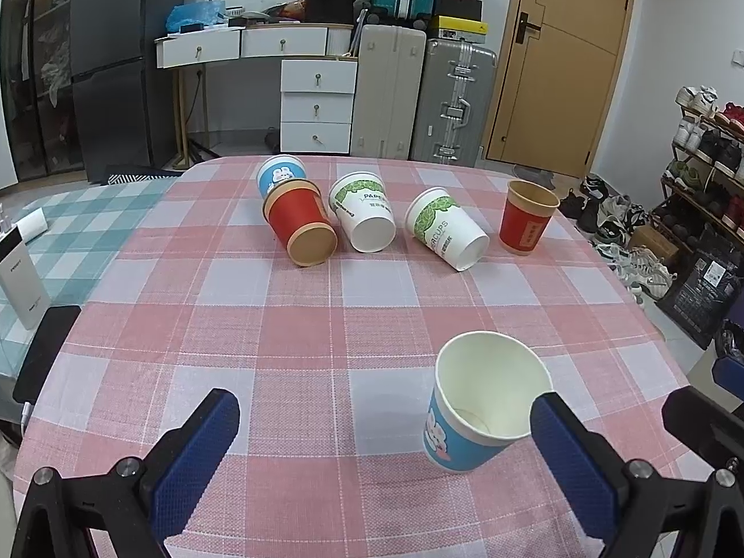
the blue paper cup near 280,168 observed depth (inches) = 16.7
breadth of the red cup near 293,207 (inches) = 2.3
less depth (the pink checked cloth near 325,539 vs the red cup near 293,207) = pink checked cloth
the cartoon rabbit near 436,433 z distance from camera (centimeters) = 20.0
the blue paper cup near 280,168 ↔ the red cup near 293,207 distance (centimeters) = 10.0
